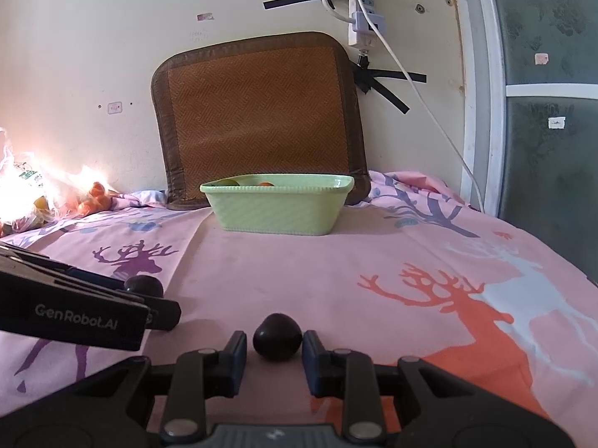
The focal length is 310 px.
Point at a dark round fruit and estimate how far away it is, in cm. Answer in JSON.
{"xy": [278, 337], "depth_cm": 14.0}
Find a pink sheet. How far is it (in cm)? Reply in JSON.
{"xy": [413, 273], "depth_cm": 23.8}
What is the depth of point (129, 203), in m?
0.572
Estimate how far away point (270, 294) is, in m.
0.218
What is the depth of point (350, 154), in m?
0.553
